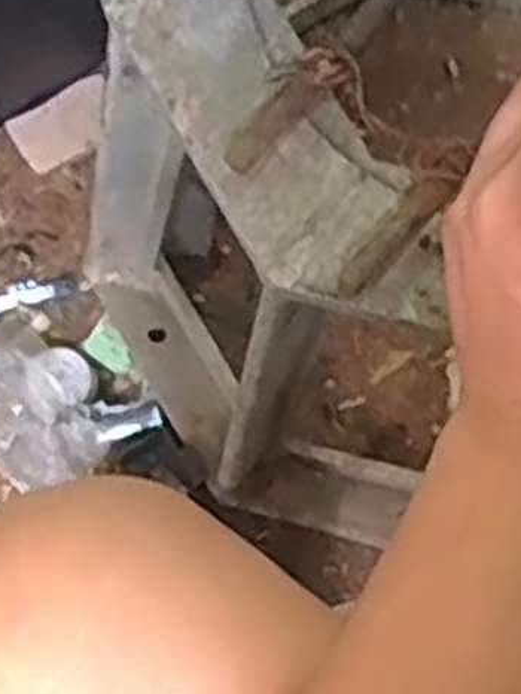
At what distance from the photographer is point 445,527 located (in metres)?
0.33

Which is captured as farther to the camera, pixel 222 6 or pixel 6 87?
pixel 6 87

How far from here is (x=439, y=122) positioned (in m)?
0.93

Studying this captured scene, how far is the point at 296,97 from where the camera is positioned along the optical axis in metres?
0.53

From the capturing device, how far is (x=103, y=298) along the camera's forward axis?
0.87 metres

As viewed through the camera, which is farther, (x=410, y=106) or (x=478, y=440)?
(x=410, y=106)

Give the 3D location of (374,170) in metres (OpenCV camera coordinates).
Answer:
(0.053, -0.081, 0.530)

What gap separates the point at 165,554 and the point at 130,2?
30.9cm

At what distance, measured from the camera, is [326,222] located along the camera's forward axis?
20.33 inches

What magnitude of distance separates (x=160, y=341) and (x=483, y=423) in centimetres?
53.5

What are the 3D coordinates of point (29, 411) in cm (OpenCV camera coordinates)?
(-17.6, 4.9, 84.4)

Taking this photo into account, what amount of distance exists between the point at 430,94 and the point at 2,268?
0.37 metres

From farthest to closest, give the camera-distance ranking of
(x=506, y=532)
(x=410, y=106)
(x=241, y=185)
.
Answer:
(x=410, y=106)
(x=241, y=185)
(x=506, y=532)

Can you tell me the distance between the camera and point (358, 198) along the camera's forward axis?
0.52 metres

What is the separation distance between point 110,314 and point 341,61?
1.253ft

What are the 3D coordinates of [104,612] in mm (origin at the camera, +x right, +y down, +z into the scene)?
(-47, 80, 328)

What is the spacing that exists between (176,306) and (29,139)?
18.9cm

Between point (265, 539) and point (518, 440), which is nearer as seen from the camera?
point (518, 440)

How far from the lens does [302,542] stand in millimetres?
823

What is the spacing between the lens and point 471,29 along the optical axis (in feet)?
3.13

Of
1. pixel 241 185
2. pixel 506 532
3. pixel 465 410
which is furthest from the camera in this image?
pixel 241 185

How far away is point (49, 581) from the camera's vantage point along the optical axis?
331mm
